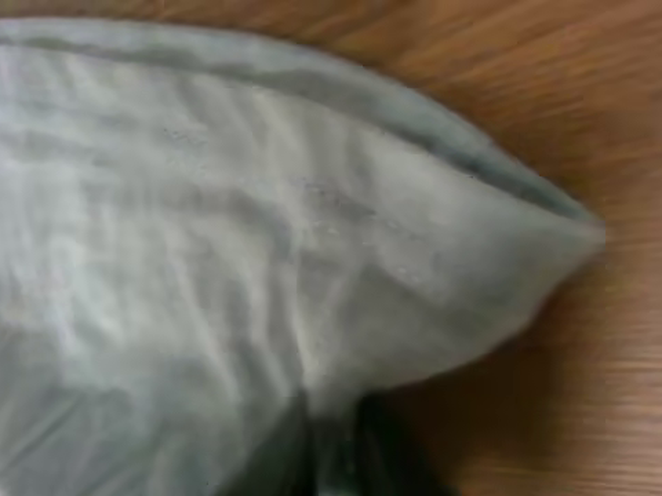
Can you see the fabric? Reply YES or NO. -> YES
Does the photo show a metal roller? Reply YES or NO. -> NO
